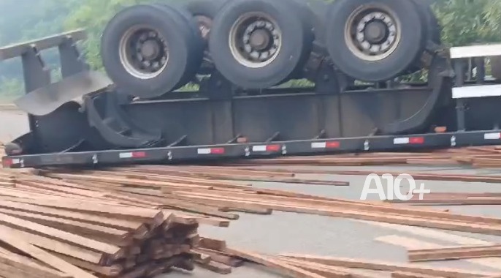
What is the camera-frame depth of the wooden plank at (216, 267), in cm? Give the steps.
Opposite edges: (196, 262), (231, 272)
Physical span across the view ≈ 28.7 cm
Span in pixels = √((231 - 196)² + (272 - 262)²) = 36 px
Focal length ≈ 930 px
Depth = focal length × physical span / span in pixels = 930 × 28.7 / 36 = 741.4 cm
